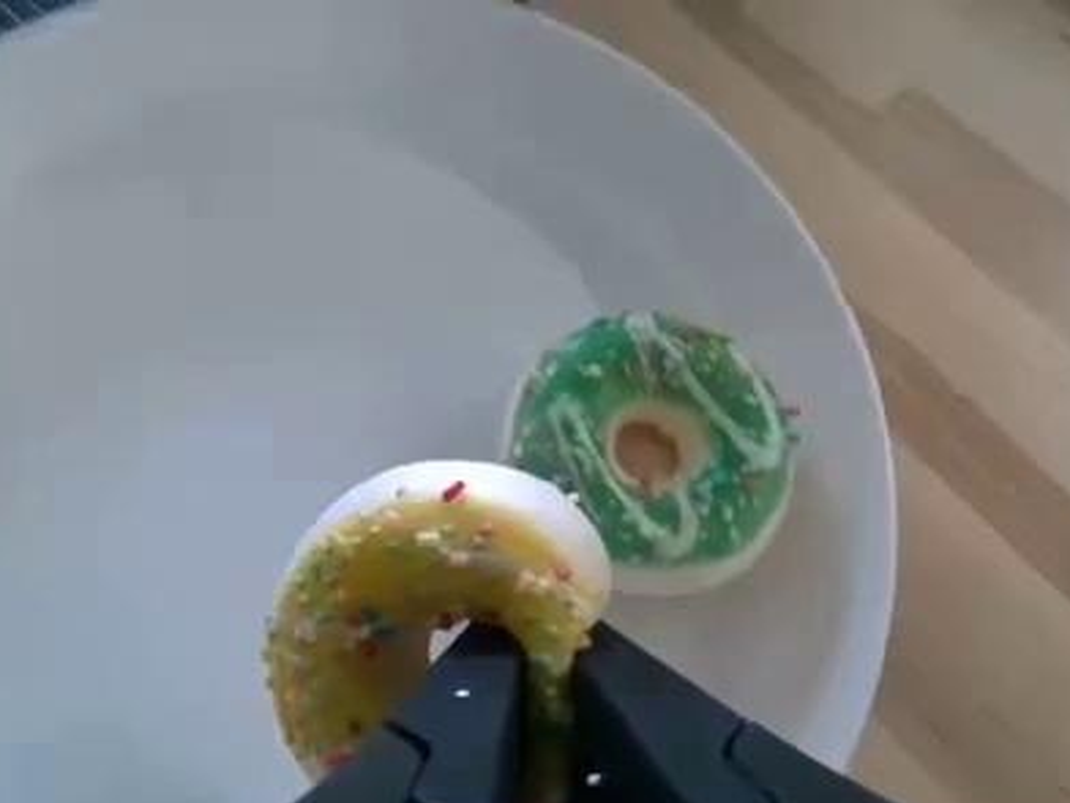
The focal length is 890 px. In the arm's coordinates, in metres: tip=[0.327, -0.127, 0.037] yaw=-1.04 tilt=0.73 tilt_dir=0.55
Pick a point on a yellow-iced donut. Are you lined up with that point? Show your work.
Yellow-iced donut: pixel (405, 635)
Going straight down, the gripper lands at: (546, 647)
Error right in the image ≈ -0.017 m
Error up in the image ≈ -0.001 m
Image right, in the arm's axes = (cos(yaw), sin(yaw)) = (cos(-1.04), sin(-1.04)) = (0.506, -0.862)
Image up, in the arm's axes = (-sin(yaw), cos(yaw)) = (0.862, 0.506)
Move = error right × image right + error up × image up = -0.017 × (0.506, -0.862) + (-0.001) × (0.862, 0.506) = (-0.009, 0.014) m
New position = tip + move = (0.327, -0.127) + (-0.009, 0.014) = (0.318, -0.113) m
Length of the move = √((-0.009)² + 0.014²) = 0.017 m
Lined up (within 0.02 m)? 0.017 < 0.02, so yes
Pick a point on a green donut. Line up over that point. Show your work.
Green donut: pixel (651, 449)
Going straight down, the gripper lands at: (546, 647)
Error right in the image ≈ 0.021 m
Error up in the image ≈ 0.040 m
Image right, in the arm's axes = (cos(yaw), sin(yaw)) = (cos(-1.04), sin(-1.04)) = (0.506, -0.862)
Image up, in the arm's axes = (-sin(yaw), cos(yaw)) = (0.862, 0.506)
Move = error right × image right + error up × image up = 0.021 × (0.506, -0.862) + 0.040 × (0.862, 0.506) = (0.045, 0.002) m
New position = tip + move = (0.327, -0.127) + (0.045, 0.002) = (0.372, -0.125) m
Length of the move = √(0.045² + 0.002²) = 0.045 m
Lined up already (within 0.02 m)? 0.045 ≥ 0.02, so no
